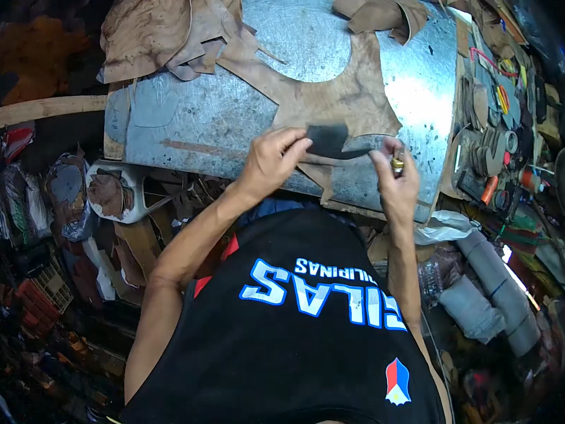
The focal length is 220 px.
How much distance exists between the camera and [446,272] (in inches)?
51.93

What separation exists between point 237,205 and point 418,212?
0.434 m

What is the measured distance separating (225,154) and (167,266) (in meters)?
0.245

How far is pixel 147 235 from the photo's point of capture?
3.711 feet

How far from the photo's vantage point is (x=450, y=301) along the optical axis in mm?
1242

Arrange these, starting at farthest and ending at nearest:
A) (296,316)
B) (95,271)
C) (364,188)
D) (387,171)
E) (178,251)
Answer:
(95,271) > (364,188) > (178,251) > (387,171) > (296,316)

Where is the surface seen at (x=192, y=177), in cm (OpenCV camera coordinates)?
(-56.2, -21.9, 127.4)

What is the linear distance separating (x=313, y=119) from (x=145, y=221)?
46.17 inches

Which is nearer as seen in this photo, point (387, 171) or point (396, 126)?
point (387, 171)

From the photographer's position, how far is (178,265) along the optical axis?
1.024 feet

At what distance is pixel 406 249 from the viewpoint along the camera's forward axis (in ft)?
0.998

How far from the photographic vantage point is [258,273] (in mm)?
289

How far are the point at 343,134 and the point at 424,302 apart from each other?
1782 mm

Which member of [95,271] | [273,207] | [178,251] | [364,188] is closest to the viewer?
[178,251]

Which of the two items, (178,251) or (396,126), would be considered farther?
(396,126)

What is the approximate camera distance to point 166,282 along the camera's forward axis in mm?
297

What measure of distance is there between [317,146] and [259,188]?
11.6cm

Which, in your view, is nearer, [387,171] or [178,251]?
[387,171]

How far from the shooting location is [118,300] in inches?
47.82

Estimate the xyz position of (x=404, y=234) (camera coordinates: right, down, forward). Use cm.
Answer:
(18.9, 3.5, 29.8)

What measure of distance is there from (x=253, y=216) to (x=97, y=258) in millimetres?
1386

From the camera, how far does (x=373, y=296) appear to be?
0.261m

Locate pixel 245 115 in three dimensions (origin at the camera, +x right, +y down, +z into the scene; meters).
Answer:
(-0.070, -0.190, 0.393)
